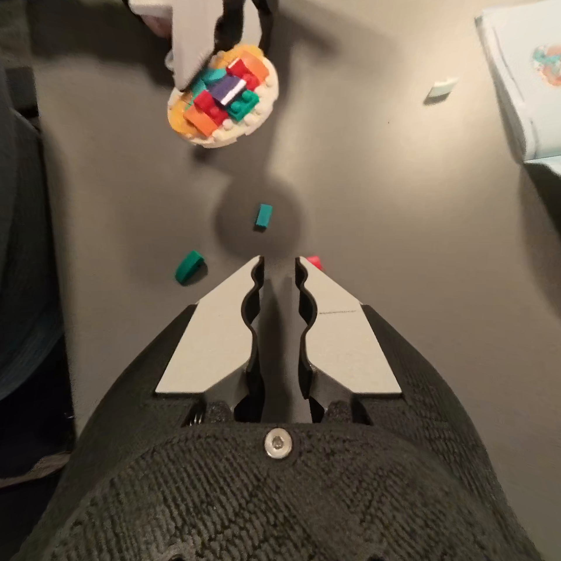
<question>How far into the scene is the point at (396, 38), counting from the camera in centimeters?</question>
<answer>18.7</answer>
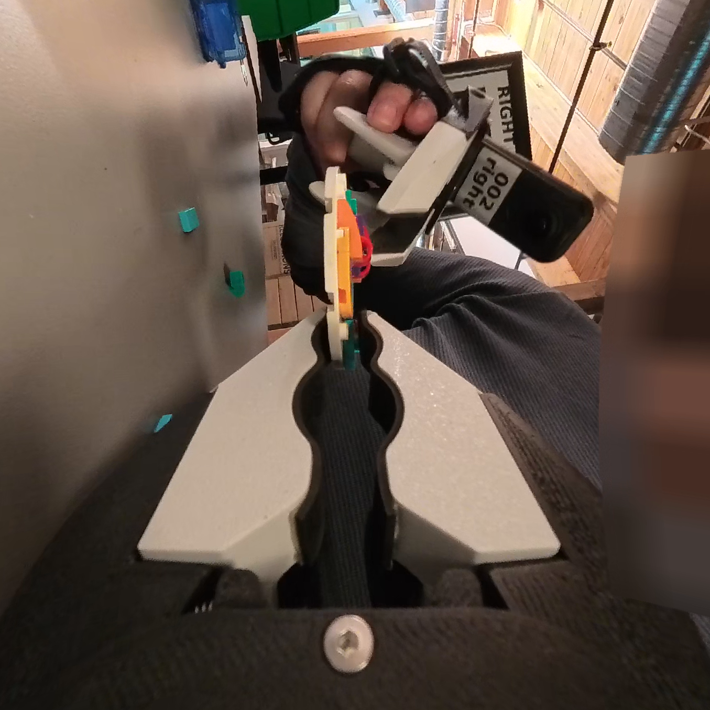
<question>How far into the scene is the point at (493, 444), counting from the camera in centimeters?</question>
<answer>8.3</answer>
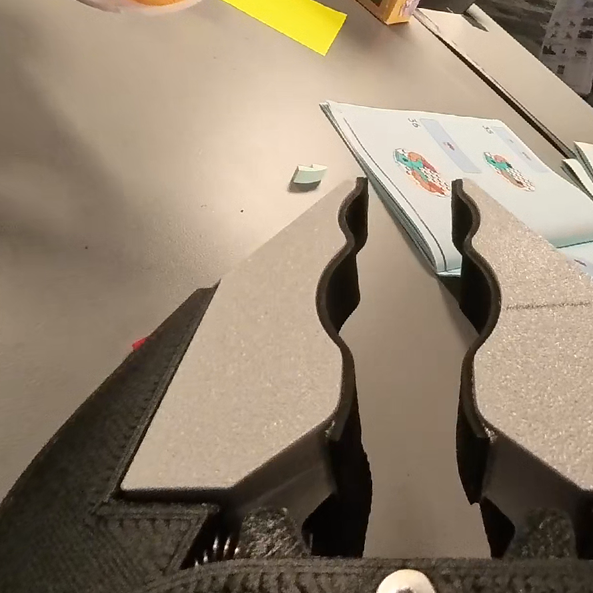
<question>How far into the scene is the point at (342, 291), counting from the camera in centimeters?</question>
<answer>10.5</answer>
